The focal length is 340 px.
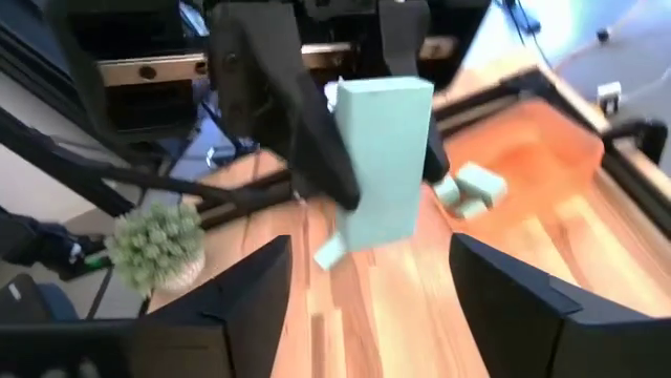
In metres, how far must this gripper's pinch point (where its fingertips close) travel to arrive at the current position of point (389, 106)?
0.046

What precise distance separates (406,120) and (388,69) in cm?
3.9

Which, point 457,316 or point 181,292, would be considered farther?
point 181,292

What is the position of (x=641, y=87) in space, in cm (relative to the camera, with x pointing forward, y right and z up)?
(149.9, 133.5, 45.9)

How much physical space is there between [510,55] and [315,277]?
52.5 cm

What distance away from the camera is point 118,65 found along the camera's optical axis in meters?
0.125

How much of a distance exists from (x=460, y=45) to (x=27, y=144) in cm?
60.1

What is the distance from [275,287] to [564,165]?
476 mm

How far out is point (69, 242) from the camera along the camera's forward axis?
0.732 m

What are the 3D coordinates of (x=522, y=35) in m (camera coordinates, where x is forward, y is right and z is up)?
(2.052, 1.104, 0.946)

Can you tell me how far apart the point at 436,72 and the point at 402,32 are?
6.7 centimetres

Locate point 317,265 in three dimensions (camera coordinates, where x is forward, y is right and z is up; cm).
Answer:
(50.5, -3.6, -11.0)

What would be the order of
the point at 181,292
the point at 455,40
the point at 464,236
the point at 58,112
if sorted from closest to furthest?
the point at 464,236, the point at 455,40, the point at 181,292, the point at 58,112

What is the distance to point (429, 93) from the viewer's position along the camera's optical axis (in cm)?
11.2

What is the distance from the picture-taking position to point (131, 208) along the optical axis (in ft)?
1.956

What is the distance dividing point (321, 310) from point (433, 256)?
165 mm

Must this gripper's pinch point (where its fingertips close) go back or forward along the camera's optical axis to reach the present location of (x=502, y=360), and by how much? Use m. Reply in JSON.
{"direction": "back", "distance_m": 0.032}

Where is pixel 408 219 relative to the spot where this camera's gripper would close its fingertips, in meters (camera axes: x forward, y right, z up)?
(0.025, 0.016, 0.007)

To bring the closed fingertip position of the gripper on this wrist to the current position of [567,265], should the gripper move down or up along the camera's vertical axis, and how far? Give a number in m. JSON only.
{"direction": "down", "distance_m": 0.063}

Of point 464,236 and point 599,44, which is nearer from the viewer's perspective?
point 464,236

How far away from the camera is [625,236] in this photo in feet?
1.188

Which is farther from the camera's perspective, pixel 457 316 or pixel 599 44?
pixel 599 44

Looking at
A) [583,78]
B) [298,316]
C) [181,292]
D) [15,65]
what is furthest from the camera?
[15,65]

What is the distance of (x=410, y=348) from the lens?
0.381 metres

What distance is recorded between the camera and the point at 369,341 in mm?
403

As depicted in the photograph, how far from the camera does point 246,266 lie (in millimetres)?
81

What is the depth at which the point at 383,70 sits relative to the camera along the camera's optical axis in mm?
146
